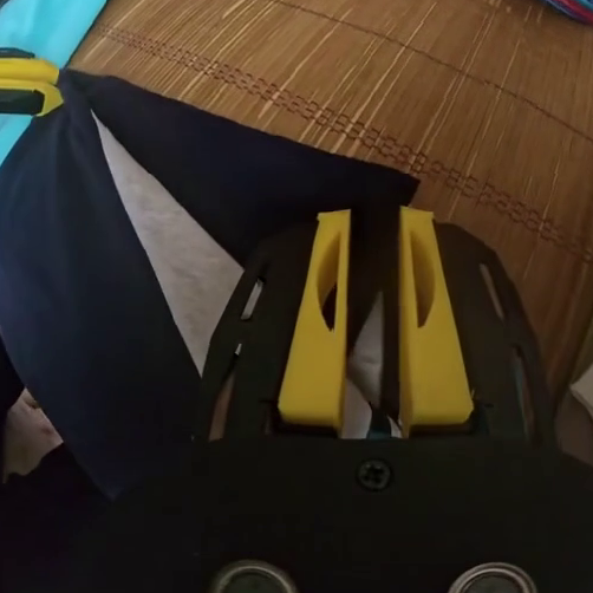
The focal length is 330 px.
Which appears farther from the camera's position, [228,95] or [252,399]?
[228,95]

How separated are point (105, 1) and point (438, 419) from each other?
0.55m

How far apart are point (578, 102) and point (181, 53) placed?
38.9cm

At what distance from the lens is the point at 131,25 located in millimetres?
291

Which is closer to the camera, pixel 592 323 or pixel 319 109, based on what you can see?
pixel 592 323

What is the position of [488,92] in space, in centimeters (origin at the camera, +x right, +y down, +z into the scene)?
(15.5, -16.5, 20.7)

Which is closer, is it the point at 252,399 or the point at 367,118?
the point at 252,399

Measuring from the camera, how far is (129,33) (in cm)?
28.9

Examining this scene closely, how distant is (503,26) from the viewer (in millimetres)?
207

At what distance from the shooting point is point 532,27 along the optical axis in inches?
7.91

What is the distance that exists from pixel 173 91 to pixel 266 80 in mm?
91

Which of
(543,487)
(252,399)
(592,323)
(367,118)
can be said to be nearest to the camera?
(543,487)

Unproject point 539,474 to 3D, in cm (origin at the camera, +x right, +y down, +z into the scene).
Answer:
(3.9, 3.4, 4.4)

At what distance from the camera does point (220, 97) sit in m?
0.25

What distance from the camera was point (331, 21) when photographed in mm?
239

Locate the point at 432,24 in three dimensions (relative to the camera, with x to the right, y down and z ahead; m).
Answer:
(0.119, -0.251, 0.221)

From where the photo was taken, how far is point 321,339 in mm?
79

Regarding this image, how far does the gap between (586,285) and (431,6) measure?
0.982 ft

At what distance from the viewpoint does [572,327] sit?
18.5 cm

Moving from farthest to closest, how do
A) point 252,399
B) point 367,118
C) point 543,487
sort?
point 367,118, point 252,399, point 543,487

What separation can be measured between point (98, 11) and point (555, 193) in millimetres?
568

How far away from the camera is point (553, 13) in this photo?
19.6 cm
